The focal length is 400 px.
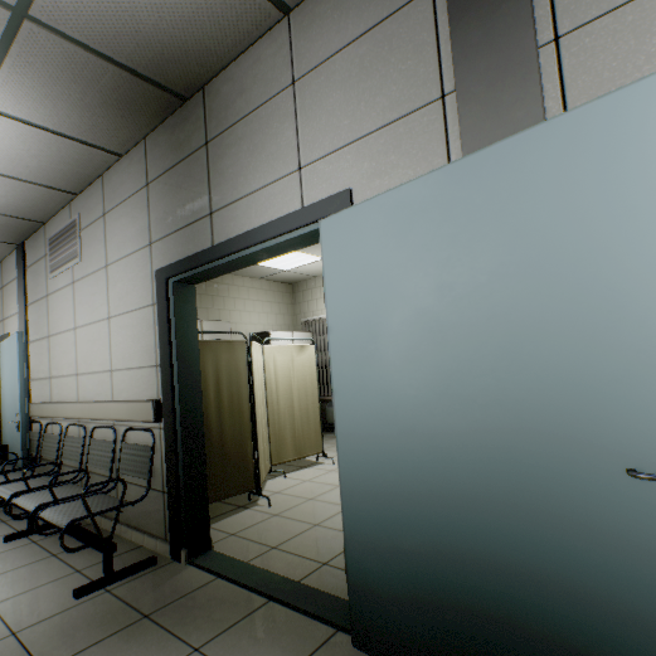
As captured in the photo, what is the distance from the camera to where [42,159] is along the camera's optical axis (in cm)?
347

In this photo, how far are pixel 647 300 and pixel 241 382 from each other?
11.5ft

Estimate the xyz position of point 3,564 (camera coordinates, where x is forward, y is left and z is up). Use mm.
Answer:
(3010, 2534, -1851)

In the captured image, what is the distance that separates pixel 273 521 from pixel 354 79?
3351mm

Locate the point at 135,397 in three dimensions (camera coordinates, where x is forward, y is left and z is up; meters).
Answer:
(3.35, 1.63, -0.59)

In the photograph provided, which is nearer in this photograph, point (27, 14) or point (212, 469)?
point (27, 14)

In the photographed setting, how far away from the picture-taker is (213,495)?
3.70 metres

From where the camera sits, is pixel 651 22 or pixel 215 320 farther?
pixel 215 320

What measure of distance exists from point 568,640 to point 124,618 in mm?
2244

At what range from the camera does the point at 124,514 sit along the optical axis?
3446 millimetres

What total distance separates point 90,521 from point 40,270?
10.0ft

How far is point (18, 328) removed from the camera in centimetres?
547

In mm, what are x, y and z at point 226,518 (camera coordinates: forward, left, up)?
(3690, 961, -1796)

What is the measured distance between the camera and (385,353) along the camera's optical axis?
67.7 inches

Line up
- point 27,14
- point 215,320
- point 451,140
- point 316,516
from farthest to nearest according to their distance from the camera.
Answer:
point 215,320
point 316,516
point 27,14
point 451,140

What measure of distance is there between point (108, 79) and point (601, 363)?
3157 mm

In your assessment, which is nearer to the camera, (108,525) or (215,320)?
(108,525)

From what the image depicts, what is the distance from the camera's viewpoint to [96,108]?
115 inches

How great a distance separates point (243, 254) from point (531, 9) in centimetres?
175

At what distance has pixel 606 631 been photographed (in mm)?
1157

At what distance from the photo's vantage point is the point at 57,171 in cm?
368

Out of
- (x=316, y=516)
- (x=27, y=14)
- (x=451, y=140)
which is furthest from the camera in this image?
(x=316, y=516)

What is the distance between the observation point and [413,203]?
165 cm
